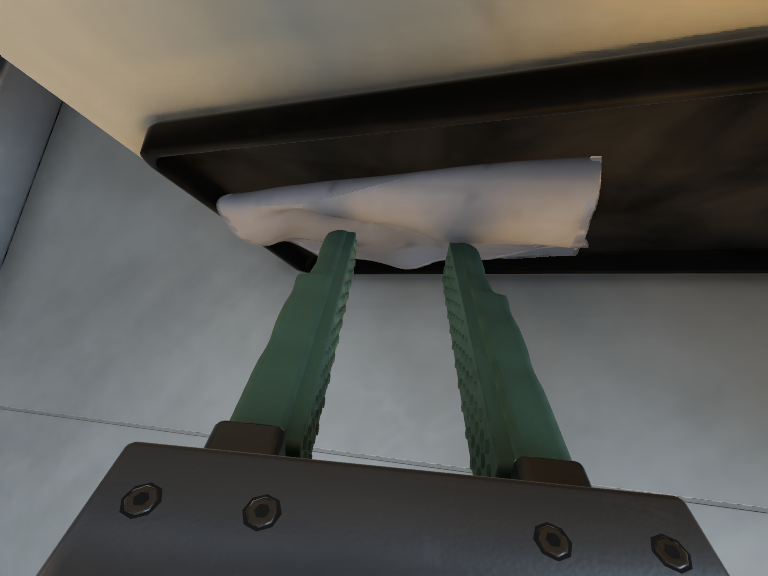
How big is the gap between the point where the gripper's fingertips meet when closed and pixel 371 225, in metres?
0.023

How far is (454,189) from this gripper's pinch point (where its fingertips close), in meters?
0.038

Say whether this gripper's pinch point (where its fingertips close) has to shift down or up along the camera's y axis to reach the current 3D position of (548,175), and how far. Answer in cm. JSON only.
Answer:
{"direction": "up", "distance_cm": 2.2}

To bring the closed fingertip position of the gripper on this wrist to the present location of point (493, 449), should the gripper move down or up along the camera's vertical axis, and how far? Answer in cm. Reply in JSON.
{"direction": "down", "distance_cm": 4.3}

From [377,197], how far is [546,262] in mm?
104

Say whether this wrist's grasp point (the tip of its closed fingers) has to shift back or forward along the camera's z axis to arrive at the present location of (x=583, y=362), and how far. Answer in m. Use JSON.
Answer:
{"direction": "forward", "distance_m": 0.036}

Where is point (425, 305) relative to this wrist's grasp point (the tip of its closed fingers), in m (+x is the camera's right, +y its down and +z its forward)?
(0.016, 0.022, 0.067)

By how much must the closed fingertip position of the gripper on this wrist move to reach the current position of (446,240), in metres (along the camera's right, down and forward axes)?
(0.017, -0.006, -0.004)

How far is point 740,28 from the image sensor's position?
0.307 ft

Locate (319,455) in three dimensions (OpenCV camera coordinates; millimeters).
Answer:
(-34, 88, 226)

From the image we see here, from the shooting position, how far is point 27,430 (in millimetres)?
284

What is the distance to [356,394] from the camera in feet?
0.754

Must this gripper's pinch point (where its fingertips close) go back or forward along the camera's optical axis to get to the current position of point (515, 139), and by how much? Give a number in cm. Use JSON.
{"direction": "back", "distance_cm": 3.8}

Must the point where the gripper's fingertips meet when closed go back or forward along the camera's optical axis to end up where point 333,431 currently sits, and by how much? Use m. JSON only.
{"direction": "forward", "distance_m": 0.060}

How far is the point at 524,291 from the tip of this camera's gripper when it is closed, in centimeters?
8.6

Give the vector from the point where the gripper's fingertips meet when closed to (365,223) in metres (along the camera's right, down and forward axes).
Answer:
(-0.014, -0.015, 0.013)

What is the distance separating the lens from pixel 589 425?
0.196 metres

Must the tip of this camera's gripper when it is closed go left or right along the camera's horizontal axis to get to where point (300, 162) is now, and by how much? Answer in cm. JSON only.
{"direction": "left", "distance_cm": 3.6}

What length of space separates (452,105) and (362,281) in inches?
5.85

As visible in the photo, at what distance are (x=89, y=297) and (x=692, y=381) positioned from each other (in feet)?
1.196
